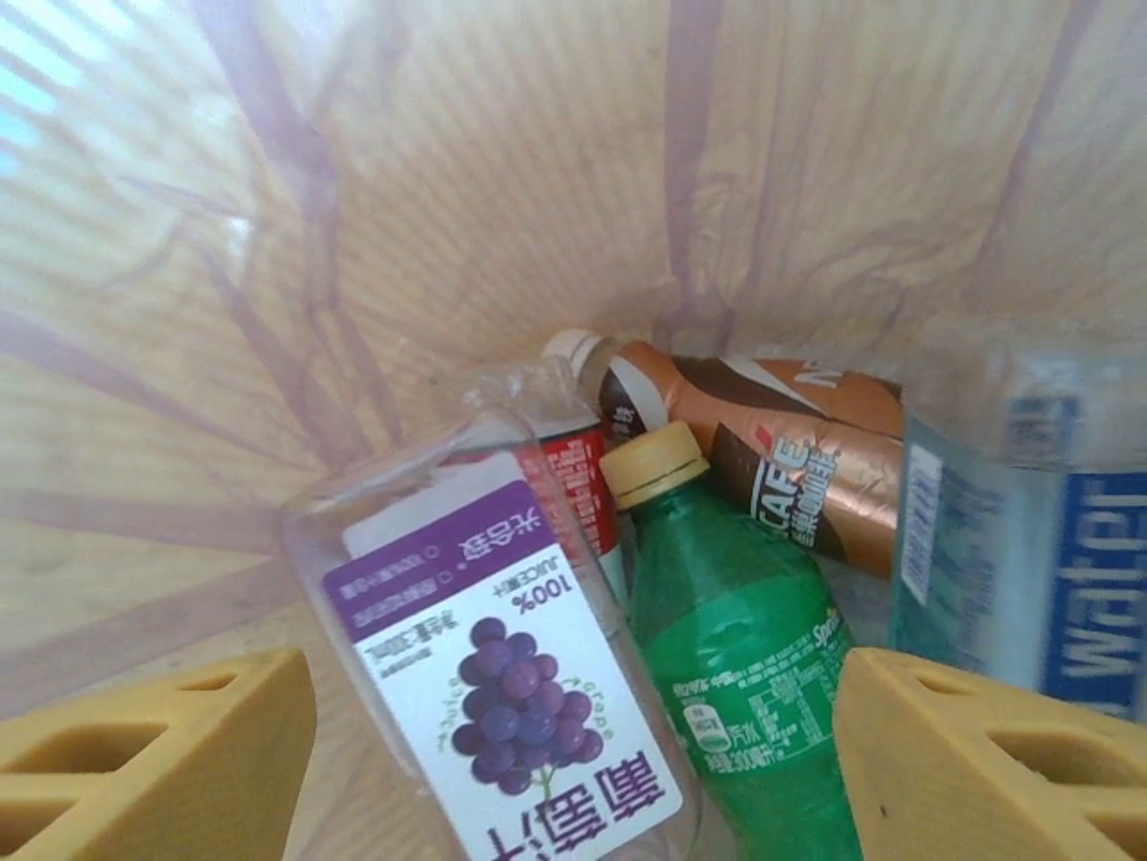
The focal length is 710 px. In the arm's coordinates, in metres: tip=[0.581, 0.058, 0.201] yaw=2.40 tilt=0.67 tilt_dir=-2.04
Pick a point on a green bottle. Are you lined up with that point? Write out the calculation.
Green bottle: pixel (742, 635)
Spot straight below the gripper: (660, 613)
Offset right in the picture: about 0.022 m
Offset up in the picture: about -0.005 m
Picture right, in the arm's axes = (cos(yaw), sin(yaw)) = (cos(2.40), sin(2.40)) = (-0.737, 0.675)
Picture up, in the arm's axes = (-sin(yaw), cos(yaw)) = (-0.675, -0.737)
Move = offset right * picture right + offset up * picture up = 0.022 * (-0.737, 0.675) + (-0.005) * (-0.675, -0.737) = (-0.013, 0.019) m
New position = tip + move = (0.581, 0.058) + (-0.013, 0.019) = (0.568, 0.077) m
Length of the move = sqrt((-0.013)^2 + 0.019^2) = 0.023 m
Lined up (within 0.02 m)? 0.023 >= 0.02, so no
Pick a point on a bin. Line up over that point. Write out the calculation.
Bin: pixel (284, 210)
Spot straight below the gripper: (660, 613)
Offset right in the picture: about -0.068 m
Offset up in the picture: about 0.088 m
Picture right, in the arm's axes = (cos(yaw), sin(yaw)) = (cos(2.40), sin(2.40)) = (-0.737, 0.675)
Picture up, in the arm's axes = (-sin(yaw), cos(yaw)) = (-0.675, -0.737)
Move = offset right * picture right + offset up * picture up = -0.068 * (-0.737, 0.675) + 0.088 * (-0.675, -0.737) = (-0.009, -0.111) m
New position = tip + move = (0.581, 0.058) + (-0.009, -0.111) = (0.572, -0.053) m
Length of the move = sqrt((-0.009)^2 + (-0.111)^2) = 0.111 m
Lined up to begin with (within 0.02 m)? 0.111 >= 0.02, so no
